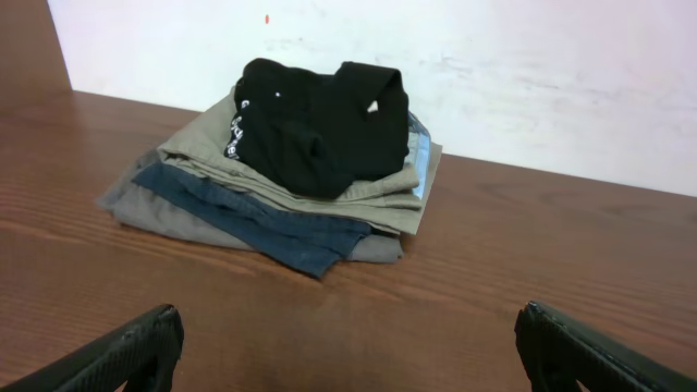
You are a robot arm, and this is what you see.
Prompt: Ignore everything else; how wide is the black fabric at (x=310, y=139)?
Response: Around 193 mm, I'd say.

